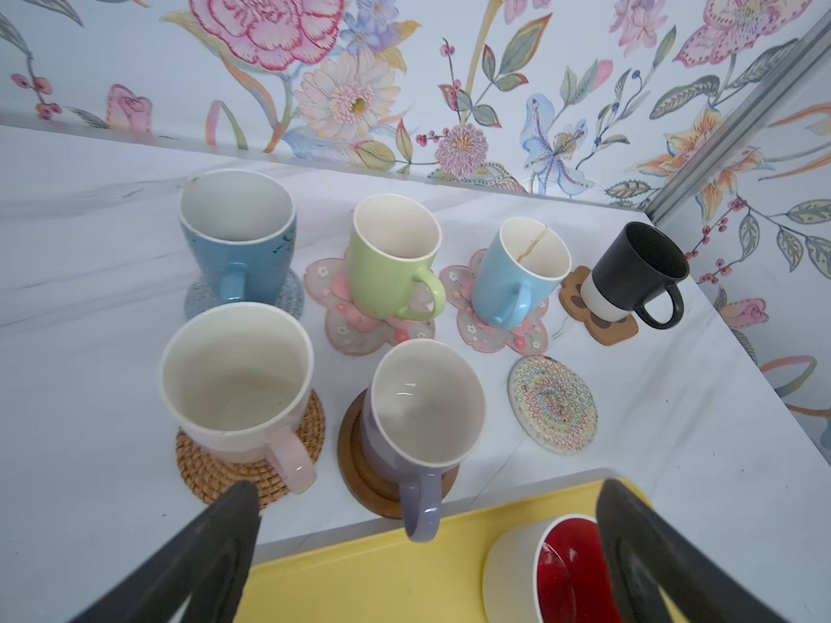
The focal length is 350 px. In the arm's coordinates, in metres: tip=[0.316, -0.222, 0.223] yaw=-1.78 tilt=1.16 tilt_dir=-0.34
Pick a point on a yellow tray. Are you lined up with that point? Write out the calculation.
Yellow tray: pixel (375, 578)
Where the gripper would land if lowered straight down: (340, 568)
Error right in the picture: about 0.026 m
Error up in the picture: about -0.006 m
Picture right, in the arm's axes = (cos(yaw), sin(yaw)) = (cos(-1.78), sin(-1.78)) = (-0.208, -0.978)
Picture up, in the arm's axes = (-sin(yaw), cos(yaw)) = (0.978, -0.208)
Move = error right * picture right + error up * picture up = 0.026 * (-0.208, -0.978) + (-0.006) * (0.978, -0.208) = (-0.011, -0.024) m
Goal = tip + move = (0.316, -0.222) + (-0.011, -0.024) = (0.305, -0.246) m
Distance to move = sqrt((-0.011)^2 + (-0.024)^2) = 0.026 m
Lined up (within 0.02 m)? 0.026 >= 0.02, so no
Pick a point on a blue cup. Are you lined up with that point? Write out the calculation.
Blue cup: pixel (237, 206)
Where the gripper would land if lowered straight down: (340, 568)
Error right in the picture: about -0.128 m
Error up in the picture: about 0.223 m
Picture right, in the arm's axes = (cos(yaw), sin(yaw)) = (cos(-1.78), sin(-1.78)) = (-0.208, -0.978)
Picture up, in the arm's axes = (-sin(yaw), cos(yaw)) = (0.978, -0.208)
Move = error right * picture right + error up * picture up = -0.128 * (-0.208, -0.978) + 0.223 * (0.978, -0.208) = (0.245, 0.079) m
Goal = tip + move = (0.316, -0.222) + (0.245, 0.079) = (0.561, -0.143) m
Distance to move = sqrt(0.245^2 + 0.079^2) = 0.257 m
Lined up (within 0.02 m)? 0.257 >= 0.02, so no
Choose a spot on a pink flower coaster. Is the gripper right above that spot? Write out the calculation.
Pink flower coaster: pixel (527, 340)
Where the gripper would land if lowered straight down: (340, 568)
Error right in the picture: about 0.195 m
Error up in the picture: about 0.215 m
Picture right, in the arm's axes = (cos(yaw), sin(yaw)) = (cos(-1.78), sin(-1.78)) = (-0.208, -0.978)
Picture up, in the arm's axes = (-sin(yaw), cos(yaw)) = (0.978, -0.208)
Move = error right * picture right + error up * picture up = 0.195 * (-0.208, -0.978) + 0.215 * (0.978, -0.208) = (0.170, -0.235) m
Goal = tip + move = (0.316, -0.222) + (0.170, -0.235) = (0.486, -0.457) m
Distance to move = sqrt(0.170^2 + (-0.235)^2) = 0.290 m
Lined up (within 0.02 m)? 0.290 >= 0.02, so no
